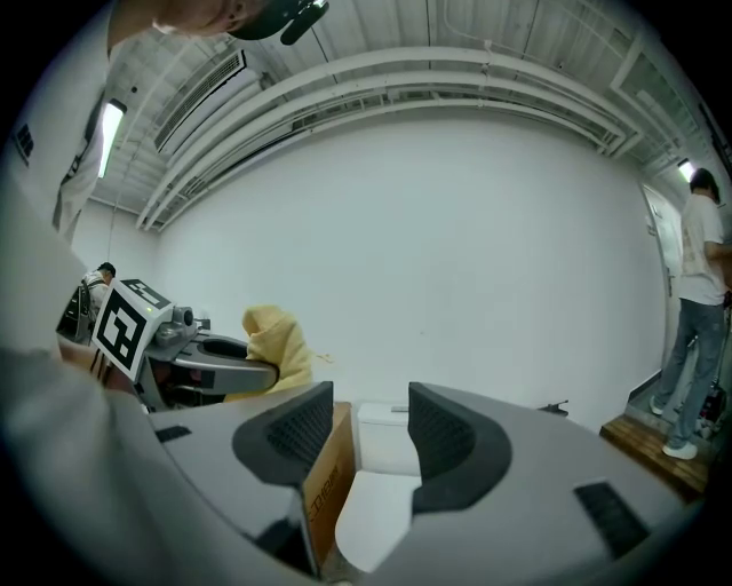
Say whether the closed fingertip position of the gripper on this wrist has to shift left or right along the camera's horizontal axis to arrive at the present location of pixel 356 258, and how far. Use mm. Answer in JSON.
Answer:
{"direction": "left", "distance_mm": 65}

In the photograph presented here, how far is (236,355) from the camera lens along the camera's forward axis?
0.180 meters

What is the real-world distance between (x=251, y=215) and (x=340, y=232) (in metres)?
0.908

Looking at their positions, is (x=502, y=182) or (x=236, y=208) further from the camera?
(x=236, y=208)

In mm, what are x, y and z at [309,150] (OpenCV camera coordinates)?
(-502, -1222, 1163)

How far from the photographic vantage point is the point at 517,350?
72.1cm

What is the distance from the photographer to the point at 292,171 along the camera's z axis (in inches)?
46.25

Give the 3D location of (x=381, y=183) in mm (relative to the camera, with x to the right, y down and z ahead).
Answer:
(79, -708, 982)

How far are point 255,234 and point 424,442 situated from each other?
1.555 meters

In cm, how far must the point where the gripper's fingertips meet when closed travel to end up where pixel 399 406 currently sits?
75.7

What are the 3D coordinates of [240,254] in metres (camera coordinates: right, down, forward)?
(-1.048, -0.332, 1.204)

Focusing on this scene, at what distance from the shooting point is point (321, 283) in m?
1.002

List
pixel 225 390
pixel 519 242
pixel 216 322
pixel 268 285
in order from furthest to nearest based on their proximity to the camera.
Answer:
pixel 216 322 → pixel 268 285 → pixel 519 242 → pixel 225 390

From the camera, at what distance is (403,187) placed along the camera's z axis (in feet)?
3.108

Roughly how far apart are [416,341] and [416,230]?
1.965 feet

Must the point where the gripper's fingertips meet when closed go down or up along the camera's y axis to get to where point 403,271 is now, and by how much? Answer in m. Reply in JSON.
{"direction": "up", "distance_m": 0.177}

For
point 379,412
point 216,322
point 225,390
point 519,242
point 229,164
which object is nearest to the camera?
point 225,390

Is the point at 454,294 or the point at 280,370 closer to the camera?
the point at 280,370

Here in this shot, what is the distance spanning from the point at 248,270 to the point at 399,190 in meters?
1.216

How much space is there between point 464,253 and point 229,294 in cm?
171.3

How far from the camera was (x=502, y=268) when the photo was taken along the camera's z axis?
78.2cm

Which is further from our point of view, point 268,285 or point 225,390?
point 268,285

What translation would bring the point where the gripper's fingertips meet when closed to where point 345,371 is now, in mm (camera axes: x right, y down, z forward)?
(-122, 374, 810)

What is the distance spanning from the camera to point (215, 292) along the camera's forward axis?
4.102 ft

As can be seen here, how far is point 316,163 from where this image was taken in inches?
44.22

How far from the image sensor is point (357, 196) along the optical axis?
3.309ft

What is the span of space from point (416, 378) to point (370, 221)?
2.988 ft
